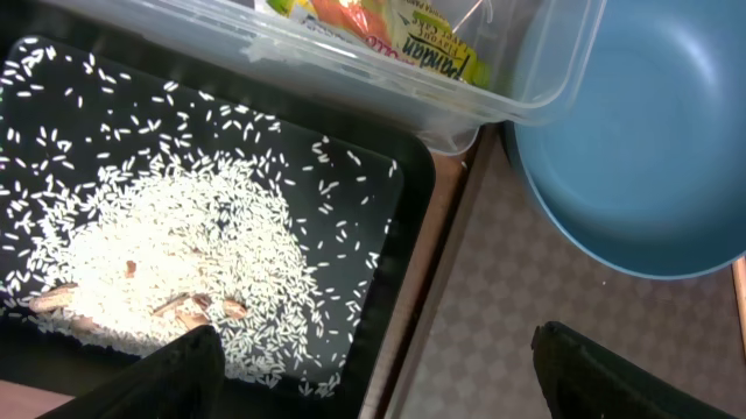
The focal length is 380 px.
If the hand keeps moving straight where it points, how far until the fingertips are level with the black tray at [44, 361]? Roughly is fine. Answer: 3 in
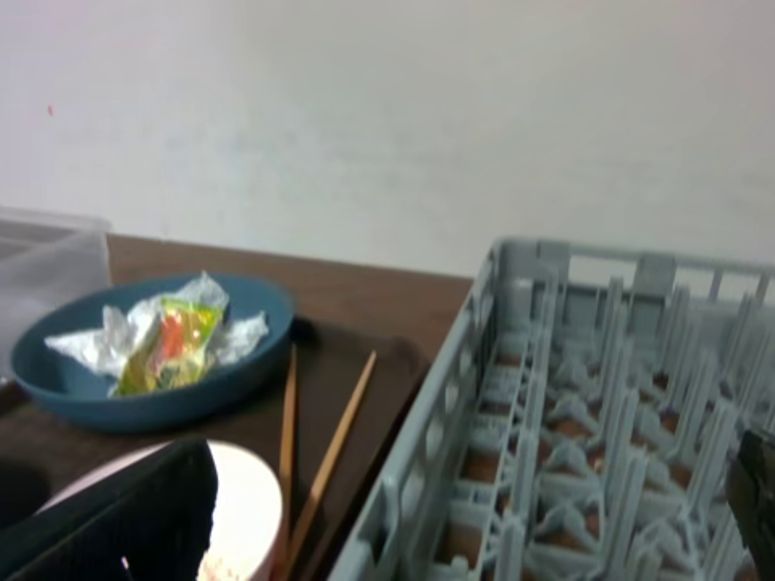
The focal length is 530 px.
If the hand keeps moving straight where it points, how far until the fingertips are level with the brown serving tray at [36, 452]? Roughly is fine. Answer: 8 in
